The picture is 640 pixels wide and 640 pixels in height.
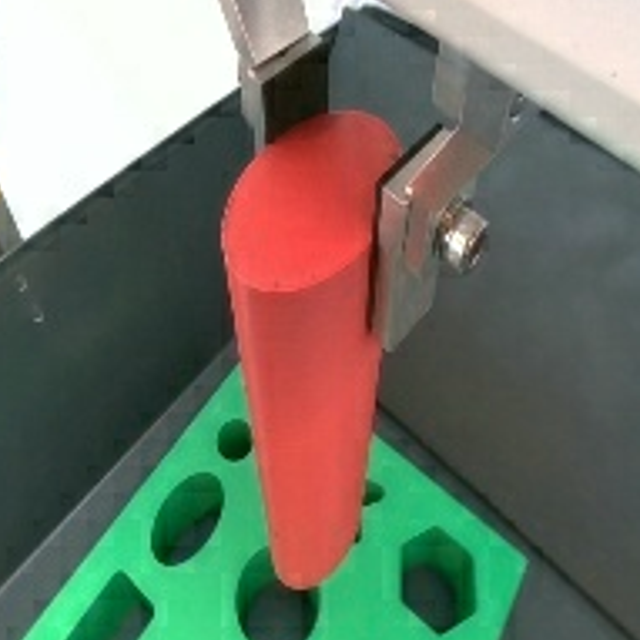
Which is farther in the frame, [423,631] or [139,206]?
[139,206]

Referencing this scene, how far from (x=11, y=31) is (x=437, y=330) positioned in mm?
616

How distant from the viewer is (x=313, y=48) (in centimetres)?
13.1

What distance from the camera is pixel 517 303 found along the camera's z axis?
39.2 centimetres

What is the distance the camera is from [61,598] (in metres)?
0.311

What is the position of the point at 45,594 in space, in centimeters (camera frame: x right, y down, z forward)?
(-19.5, 14.6, 35.9)

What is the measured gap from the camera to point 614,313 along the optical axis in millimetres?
361

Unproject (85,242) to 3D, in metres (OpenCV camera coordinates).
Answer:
(-0.159, -0.039, 0.355)

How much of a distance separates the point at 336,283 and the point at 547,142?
0.324m

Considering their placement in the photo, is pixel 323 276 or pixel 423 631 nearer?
pixel 323 276

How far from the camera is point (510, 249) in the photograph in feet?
1.292

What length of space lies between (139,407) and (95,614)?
0.430 ft

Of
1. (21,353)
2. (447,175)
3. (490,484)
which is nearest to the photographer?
(447,175)

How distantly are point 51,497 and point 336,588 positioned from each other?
0.216 metres

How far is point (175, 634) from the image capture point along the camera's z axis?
0.304 metres

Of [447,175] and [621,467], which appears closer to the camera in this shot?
[447,175]

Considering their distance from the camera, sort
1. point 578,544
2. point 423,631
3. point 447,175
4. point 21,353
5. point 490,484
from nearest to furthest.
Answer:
1. point 447,175
2. point 423,631
3. point 21,353
4. point 578,544
5. point 490,484

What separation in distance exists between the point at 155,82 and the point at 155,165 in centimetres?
31.6

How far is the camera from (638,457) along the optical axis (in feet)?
1.157

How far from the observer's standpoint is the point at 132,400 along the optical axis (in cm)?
41.1

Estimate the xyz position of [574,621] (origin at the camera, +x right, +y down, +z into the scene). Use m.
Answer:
(0.183, 0.162, 0.364)

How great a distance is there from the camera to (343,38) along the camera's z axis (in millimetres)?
466

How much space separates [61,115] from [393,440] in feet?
1.501
